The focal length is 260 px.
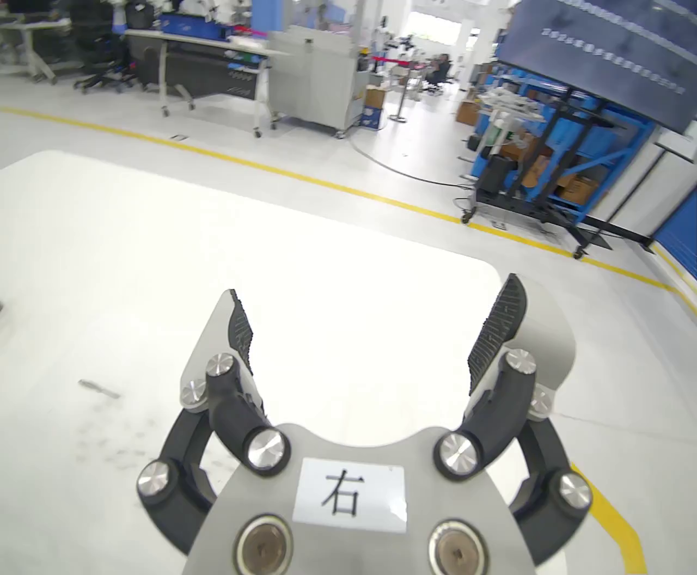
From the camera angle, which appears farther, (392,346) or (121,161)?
(121,161)

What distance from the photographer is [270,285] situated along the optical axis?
1.201ft

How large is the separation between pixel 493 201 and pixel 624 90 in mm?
1005

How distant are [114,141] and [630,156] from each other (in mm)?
4221

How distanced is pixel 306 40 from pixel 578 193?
9.718ft

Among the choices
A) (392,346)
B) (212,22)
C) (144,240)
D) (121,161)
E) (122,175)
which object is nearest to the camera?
(392,346)

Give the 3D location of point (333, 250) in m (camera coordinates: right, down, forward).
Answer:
(-0.031, -0.039, 0.444)

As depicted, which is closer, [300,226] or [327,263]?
[327,263]

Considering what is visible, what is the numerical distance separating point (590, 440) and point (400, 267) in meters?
1.26

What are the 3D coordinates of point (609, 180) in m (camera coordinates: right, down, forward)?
(2.142, -0.772, 2.045)

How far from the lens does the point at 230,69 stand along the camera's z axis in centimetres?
245.9

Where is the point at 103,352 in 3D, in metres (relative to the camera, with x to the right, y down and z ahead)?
(-0.265, 0.085, 0.254)

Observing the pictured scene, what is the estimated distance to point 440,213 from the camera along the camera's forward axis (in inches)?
85.02

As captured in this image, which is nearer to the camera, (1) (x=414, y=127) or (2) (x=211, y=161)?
(2) (x=211, y=161)

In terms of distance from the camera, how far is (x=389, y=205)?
2.08 metres

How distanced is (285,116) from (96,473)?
3778 mm

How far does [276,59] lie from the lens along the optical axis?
2.61 metres

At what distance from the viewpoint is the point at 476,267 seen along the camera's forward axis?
487 mm

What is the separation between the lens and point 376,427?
0.26 m

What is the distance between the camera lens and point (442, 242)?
184.0 cm

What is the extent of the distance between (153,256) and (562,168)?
2.50m

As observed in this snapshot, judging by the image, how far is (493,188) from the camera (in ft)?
6.81

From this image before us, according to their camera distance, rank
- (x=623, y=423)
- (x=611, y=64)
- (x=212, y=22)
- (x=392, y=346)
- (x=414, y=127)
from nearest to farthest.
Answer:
(x=392, y=346) < (x=623, y=423) < (x=611, y=64) < (x=212, y=22) < (x=414, y=127)
